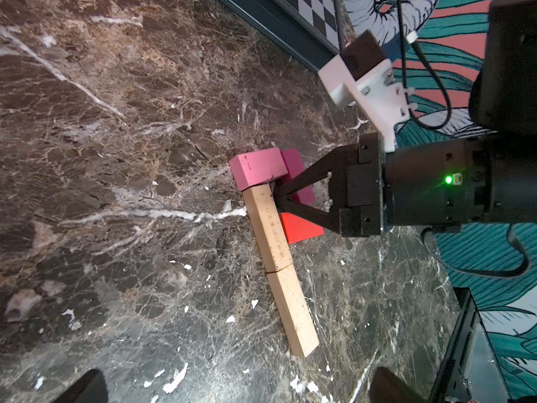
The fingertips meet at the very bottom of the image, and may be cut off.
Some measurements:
Along the approach vector, what's the offset from the TCP to the tan blocks at (x=277, y=262)? Round it. Answer in a sentence.
Along where the gripper points, the separation between its tips and the tan blocks at (x=277, y=262) is 0.14 meters.
What is the lateral distance, with direction, from the gripper tips to the tan blocks at (x=277, y=262)? Round it. Answer in a sentence.
Seen from the wrist camera, the tan blocks at (x=277, y=262) are offset from the fingertips by 0.04 meters to the right.
